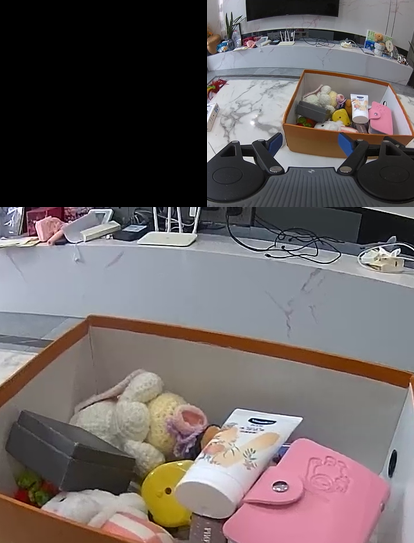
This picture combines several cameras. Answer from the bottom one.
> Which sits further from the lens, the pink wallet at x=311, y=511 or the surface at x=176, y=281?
the surface at x=176, y=281
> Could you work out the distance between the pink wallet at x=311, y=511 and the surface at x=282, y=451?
0.2 feet
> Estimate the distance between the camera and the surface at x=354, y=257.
4.8 feet
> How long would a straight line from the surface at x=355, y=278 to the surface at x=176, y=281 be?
2.0 feet
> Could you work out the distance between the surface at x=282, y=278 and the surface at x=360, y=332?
1.0 feet
